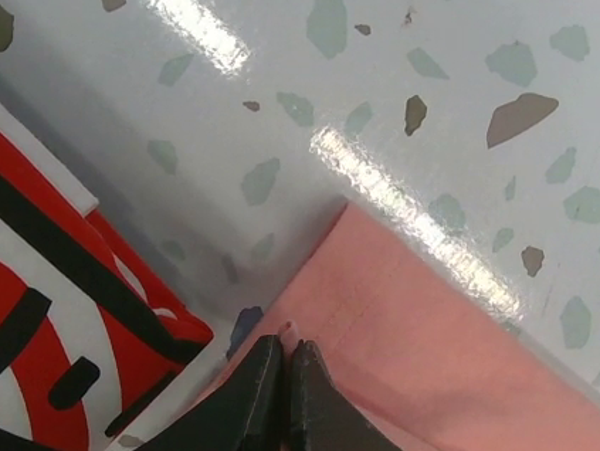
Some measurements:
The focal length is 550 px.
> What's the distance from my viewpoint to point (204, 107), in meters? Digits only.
0.174
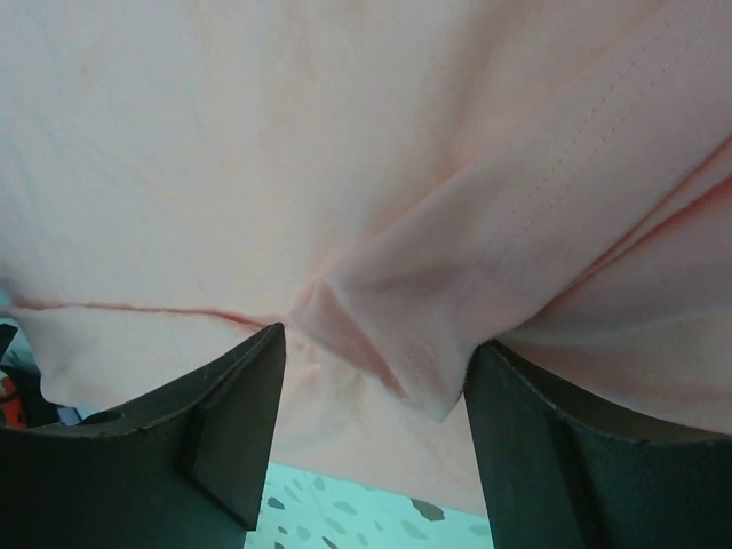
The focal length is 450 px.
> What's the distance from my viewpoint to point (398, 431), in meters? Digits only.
0.205
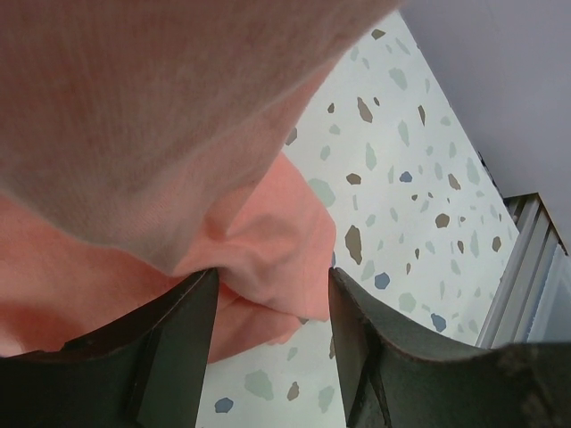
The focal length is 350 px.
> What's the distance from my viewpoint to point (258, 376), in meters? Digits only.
0.188
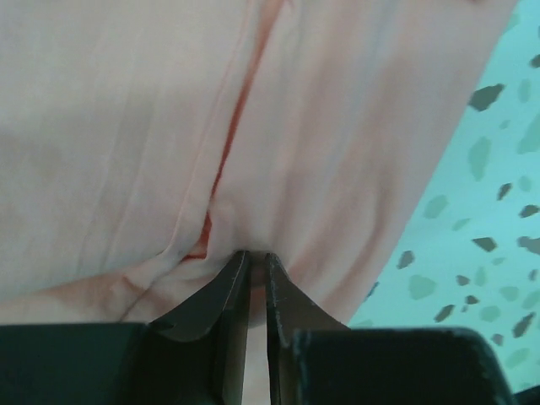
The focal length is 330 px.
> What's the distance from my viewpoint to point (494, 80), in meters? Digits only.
0.153
